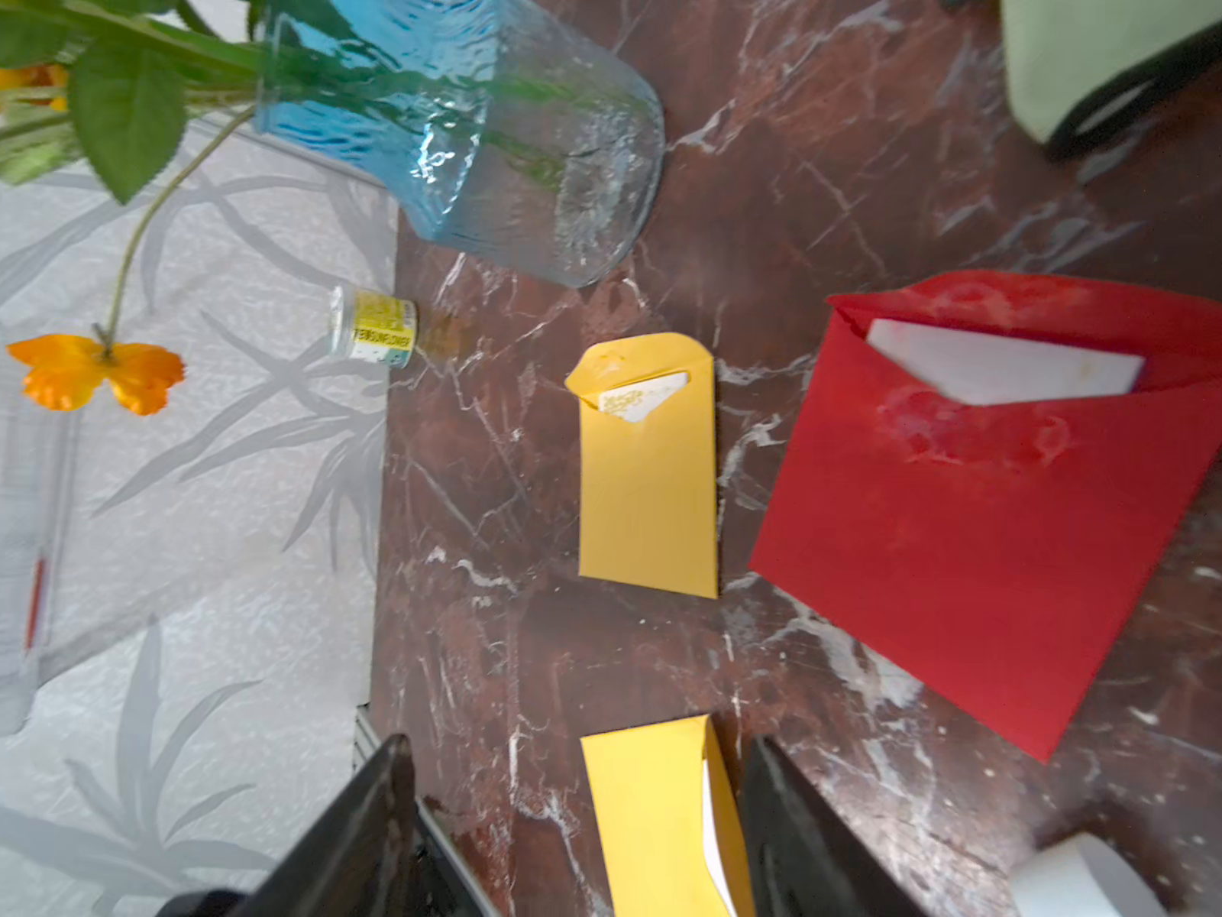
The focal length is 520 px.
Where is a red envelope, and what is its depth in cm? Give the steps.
Position in the image: (970, 509)
Opposite edges: (872, 648), (1079, 279)
Span in pixels = √((1079 − 872)² + (648 − 279)²) = 423 px
Real span ≈ 12.3 cm
Depth = focal length × real span ÷ span in pixels = 520 × 12.3 ÷ 423 = 15.1 cm
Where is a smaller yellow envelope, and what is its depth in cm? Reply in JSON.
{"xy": [649, 476], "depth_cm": 28.9}
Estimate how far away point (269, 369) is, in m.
0.694
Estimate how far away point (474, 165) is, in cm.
25.2
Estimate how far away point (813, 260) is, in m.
0.220
